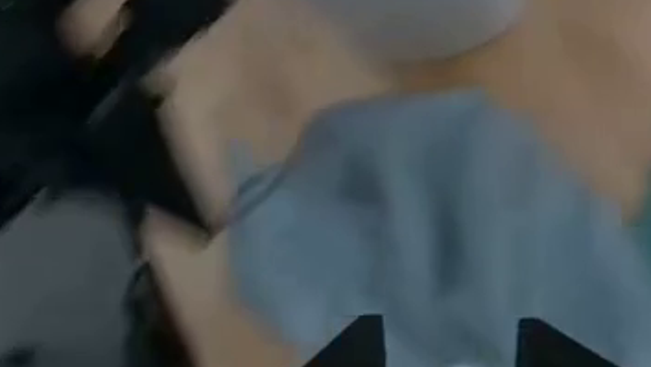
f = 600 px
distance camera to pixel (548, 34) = 464 mm
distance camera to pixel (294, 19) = 585 mm
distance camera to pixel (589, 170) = 431 mm
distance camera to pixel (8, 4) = 260 mm
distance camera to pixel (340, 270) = 479 mm
